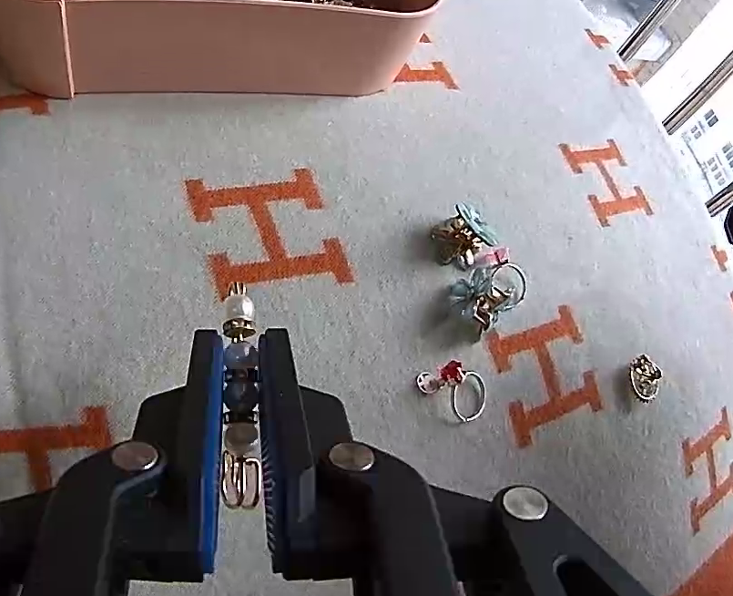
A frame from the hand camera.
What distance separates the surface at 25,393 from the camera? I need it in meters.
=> 0.138 meters.
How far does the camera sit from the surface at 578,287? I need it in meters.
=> 0.225 meters.
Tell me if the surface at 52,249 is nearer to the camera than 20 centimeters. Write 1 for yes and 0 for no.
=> 1
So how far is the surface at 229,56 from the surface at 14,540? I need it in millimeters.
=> 166 millimeters.
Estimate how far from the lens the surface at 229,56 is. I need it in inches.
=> 6.9 inches.
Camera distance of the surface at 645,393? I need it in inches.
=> 8.6 inches.
